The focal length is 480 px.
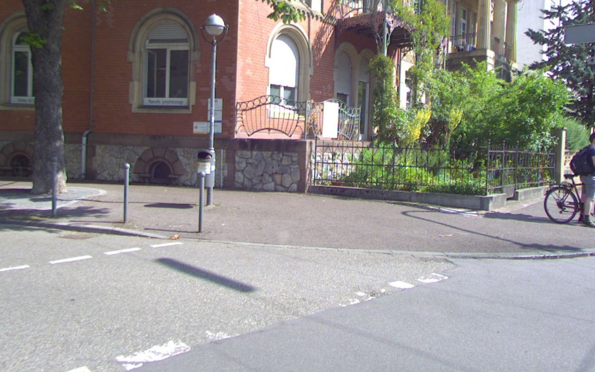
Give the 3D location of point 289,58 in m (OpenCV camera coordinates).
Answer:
(-0.25, -3.74, 14.48)

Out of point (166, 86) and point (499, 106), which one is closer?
point (166, 86)

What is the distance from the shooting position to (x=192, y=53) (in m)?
12.7

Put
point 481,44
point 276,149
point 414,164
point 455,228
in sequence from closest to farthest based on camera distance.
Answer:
point 455,228, point 276,149, point 414,164, point 481,44

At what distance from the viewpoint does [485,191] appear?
1114cm

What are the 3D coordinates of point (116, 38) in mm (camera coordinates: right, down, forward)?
(-5137, -4007, 13097)

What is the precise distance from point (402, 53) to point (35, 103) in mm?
14037

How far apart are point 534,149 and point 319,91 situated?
21.4 feet

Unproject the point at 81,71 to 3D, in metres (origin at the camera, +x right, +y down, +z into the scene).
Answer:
(-6.30, -3.20, 13.49)

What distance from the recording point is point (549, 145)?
1544cm

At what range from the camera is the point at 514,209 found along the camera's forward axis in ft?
35.6

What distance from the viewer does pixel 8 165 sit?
1386cm

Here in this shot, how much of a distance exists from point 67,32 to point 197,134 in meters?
4.99

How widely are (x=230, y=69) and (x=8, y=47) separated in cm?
709

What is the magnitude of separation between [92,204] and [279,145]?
189 inches

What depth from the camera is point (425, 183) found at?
11642 mm

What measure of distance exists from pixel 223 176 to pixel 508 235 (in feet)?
23.4

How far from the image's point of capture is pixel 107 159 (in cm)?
1335

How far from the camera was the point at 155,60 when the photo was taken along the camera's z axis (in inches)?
654

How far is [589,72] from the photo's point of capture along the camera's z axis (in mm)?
21187

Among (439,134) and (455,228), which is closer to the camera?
(455,228)

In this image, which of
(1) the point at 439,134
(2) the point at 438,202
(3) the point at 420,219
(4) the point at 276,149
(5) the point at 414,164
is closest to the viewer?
(3) the point at 420,219

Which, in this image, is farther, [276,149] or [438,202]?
[276,149]
